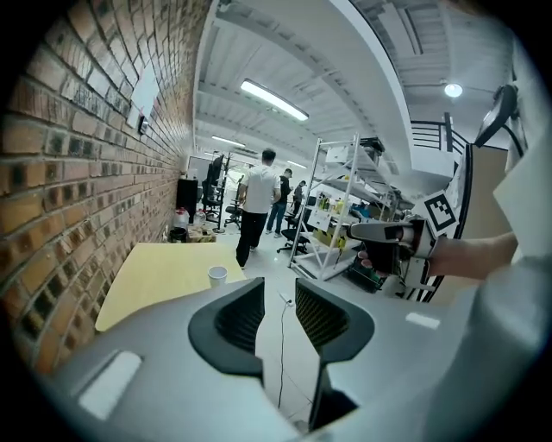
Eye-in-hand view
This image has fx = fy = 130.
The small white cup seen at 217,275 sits 0.46 m from the camera.
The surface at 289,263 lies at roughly 1.96 m from the camera.
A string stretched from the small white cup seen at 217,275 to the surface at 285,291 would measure 1.25 m.
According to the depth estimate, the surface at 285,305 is 1.25 m from the camera.
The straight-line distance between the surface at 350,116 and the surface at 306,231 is 2.32 m.
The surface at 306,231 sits 1.75 m from the camera.
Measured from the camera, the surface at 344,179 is 1.41 m away.
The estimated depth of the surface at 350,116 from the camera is 1.89 m.
